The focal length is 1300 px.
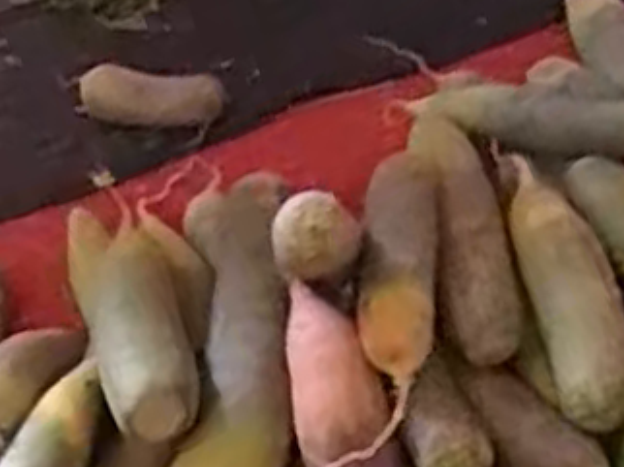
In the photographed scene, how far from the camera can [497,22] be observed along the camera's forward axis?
1.254 metres

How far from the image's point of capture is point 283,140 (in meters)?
1.031

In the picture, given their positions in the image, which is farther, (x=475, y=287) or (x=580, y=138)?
(x=580, y=138)

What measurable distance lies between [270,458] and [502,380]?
0.143 meters

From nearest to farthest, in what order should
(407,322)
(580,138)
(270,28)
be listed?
1. (407,322)
2. (580,138)
3. (270,28)

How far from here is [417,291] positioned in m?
0.734

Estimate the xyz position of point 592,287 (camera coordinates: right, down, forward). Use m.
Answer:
(0.161, 0.031, 0.749)

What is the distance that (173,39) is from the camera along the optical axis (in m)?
1.207

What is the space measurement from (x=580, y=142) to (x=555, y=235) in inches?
5.09

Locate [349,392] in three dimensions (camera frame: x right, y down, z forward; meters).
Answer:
(0.022, 0.091, 0.747)

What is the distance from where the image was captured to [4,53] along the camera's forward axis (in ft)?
3.883

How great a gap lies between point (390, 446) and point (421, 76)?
43.2cm

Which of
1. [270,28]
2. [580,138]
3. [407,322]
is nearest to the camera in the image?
[407,322]

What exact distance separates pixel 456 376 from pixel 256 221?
6.78 inches

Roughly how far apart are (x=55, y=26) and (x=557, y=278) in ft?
2.016

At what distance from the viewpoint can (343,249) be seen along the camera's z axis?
71.1cm

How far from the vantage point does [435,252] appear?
77.3 centimetres

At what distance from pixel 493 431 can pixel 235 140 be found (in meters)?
0.380

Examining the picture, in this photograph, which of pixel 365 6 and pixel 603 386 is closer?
pixel 603 386

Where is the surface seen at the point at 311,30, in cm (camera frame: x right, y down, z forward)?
(-0.1, -19.2, 122.6)

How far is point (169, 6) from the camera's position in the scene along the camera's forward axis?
1200mm

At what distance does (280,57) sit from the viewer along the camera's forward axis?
4.056 feet

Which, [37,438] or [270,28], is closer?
[37,438]
